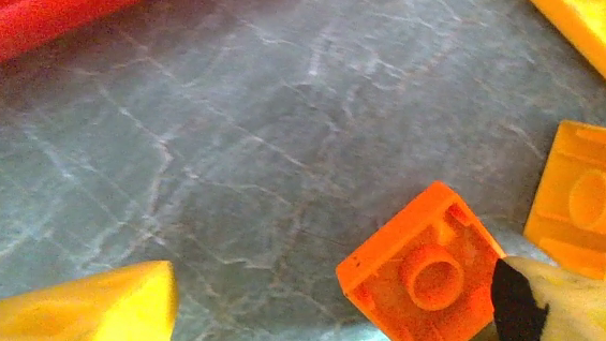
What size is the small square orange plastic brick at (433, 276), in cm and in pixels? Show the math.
Actual size: about 3.2 cm
Endpoints: (377, 325), (486, 231)
Apparent size = sqrt((486 - 377)^2 + (325 - 231)^2) = 144 px
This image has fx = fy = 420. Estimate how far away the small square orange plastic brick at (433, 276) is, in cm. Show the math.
Distance from the camera = focal length * actual size / apparent size = 420 * 3.2 / 144 = 9.3 cm
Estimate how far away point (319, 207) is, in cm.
10.7
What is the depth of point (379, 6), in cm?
10.7
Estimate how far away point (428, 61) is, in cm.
10.7
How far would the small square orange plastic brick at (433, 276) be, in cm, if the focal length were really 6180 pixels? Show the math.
Distance from the camera = focal length * actual size / apparent size = 6180 * 3.2 / 144 = 137.3 cm
